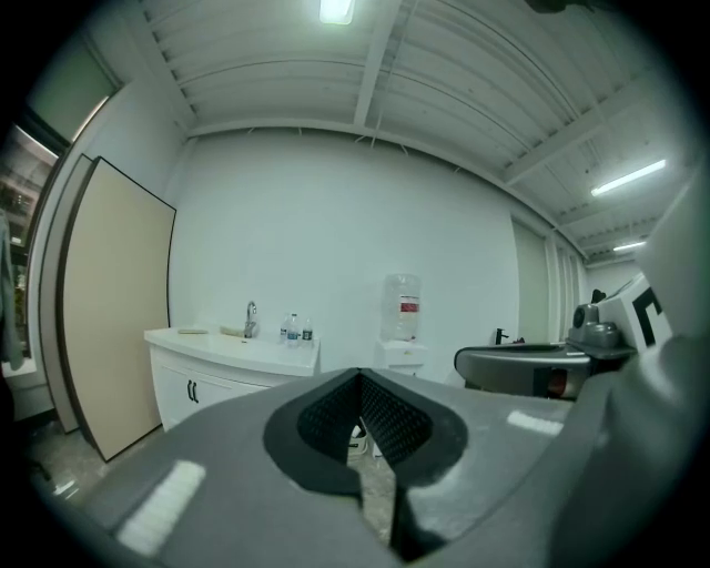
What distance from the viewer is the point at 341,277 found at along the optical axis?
1.27 metres

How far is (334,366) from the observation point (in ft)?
3.89

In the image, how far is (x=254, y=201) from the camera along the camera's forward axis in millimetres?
1214

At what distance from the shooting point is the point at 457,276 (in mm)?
1452

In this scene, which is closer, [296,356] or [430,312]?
[296,356]

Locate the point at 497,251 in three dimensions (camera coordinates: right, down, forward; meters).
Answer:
(1.643, -0.383, 1.601)

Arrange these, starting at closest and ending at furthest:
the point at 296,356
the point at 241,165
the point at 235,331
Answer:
the point at 296,356 → the point at 235,331 → the point at 241,165

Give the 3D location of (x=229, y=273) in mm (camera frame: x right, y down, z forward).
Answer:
(-1000, -82, 1125)

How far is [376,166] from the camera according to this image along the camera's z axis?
1.44 metres

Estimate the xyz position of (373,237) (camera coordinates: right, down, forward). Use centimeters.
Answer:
(13.6, -38.0, 134.8)

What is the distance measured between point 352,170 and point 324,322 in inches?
54.33

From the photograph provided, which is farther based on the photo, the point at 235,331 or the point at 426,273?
the point at 426,273

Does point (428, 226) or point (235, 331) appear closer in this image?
point (235, 331)

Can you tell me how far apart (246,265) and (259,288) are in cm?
21.3

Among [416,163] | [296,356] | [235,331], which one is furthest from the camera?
[416,163]

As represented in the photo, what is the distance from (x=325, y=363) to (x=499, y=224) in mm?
2489

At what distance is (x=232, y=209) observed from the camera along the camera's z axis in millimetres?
1175

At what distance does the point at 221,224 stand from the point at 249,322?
2.858 feet

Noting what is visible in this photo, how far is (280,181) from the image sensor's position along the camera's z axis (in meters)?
1.27

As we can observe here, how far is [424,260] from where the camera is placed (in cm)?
140.7

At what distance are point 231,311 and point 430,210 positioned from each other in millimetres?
1964

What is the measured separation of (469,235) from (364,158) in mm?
1347

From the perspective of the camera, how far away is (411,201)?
1457 millimetres
